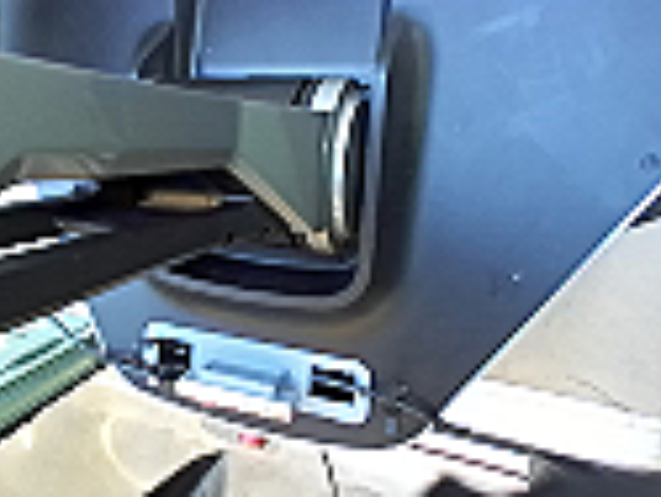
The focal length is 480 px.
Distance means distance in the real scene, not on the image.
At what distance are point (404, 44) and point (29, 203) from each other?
275 millimetres

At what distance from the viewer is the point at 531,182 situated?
354mm

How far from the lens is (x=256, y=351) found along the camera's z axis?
0.429m

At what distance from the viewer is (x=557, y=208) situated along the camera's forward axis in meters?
0.352

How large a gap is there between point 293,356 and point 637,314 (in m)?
0.463

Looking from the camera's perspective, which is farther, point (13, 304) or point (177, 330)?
point (177, 330)

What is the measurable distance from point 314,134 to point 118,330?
12.61 inches

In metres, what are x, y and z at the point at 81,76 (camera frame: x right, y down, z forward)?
(-0.074, -0.051, 0.138)

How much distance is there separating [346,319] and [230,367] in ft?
0.406

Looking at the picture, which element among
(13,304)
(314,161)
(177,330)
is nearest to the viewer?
(13,304)

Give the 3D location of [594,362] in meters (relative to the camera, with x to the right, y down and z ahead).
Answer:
(0.353, 0.153, 0.653)

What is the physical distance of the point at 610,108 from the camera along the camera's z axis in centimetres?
33.9

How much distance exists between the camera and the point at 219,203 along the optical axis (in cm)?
27.1

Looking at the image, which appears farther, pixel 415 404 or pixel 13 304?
pixel 415 404

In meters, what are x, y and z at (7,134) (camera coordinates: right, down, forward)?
(-0.082, -0.029, 0.118)

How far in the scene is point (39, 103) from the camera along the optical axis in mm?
125

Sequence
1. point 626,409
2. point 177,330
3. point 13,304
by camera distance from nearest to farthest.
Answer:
point 13,304
point 177,330
point 626,409

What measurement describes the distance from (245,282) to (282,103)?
6.53 inches

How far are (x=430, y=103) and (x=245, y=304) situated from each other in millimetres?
228

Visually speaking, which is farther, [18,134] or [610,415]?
[610,415]

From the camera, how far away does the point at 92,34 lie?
1.484 ft

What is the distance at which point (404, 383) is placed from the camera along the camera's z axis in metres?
0.394

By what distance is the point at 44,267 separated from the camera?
15.9cm
